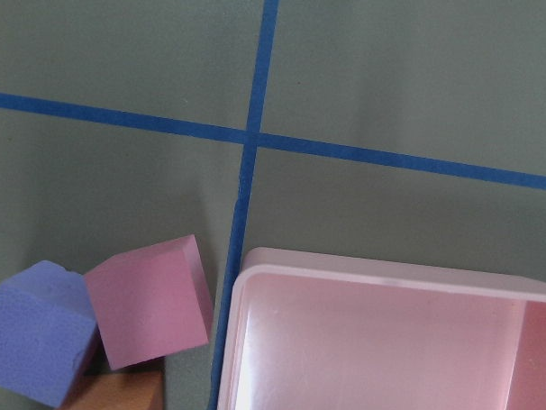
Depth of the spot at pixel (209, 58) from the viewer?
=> 29.5 centimeters
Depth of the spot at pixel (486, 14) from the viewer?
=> 31.2 centimeters
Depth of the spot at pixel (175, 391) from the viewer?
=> 31.4 centimeters
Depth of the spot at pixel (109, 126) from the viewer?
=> 29.3 centimeters
